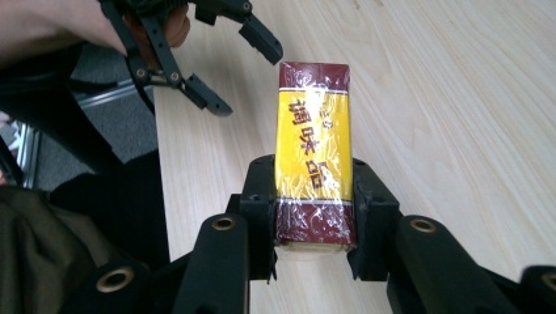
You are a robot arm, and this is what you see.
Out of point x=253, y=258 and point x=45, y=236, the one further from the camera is point x=45, y=236.
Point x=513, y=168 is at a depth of 237 mm.
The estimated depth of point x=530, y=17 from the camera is 296 mm.
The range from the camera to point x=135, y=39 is 208 mm.
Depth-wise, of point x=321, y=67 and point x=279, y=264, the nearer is point x=321, y=67.
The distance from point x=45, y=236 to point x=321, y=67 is 384 mm.
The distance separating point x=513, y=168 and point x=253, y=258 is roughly 260 mm.
